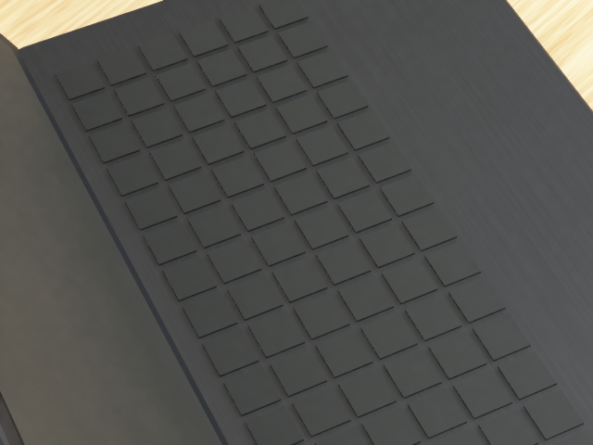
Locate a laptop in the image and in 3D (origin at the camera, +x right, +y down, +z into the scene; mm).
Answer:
(295, 229), at (-1, 3, 714)

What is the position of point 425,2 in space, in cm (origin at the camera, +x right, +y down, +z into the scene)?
(5.7, -9.6, 79.1)

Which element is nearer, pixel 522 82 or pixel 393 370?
pixel 393 370

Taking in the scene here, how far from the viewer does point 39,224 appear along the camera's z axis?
619mm

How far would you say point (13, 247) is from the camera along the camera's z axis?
575 millimetres

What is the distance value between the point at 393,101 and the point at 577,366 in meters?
0.147

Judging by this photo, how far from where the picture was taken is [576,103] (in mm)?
755

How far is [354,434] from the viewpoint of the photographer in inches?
25.78

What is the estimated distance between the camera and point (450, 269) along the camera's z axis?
701 mm

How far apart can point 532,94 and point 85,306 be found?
24.4 cm

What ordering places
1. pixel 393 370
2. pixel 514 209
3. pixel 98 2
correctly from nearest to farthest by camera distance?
pixel 393 370
pixel 514 209
pixel 98 2

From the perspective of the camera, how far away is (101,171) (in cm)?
73.1

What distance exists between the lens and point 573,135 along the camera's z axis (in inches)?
29.31

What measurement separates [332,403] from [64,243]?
115mm

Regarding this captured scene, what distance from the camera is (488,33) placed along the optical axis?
78.0 cm

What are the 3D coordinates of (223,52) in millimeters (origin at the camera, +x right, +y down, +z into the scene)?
(-31, -72, 771)

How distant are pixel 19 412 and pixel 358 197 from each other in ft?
0.878

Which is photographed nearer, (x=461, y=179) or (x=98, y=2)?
(x=461, y=179)
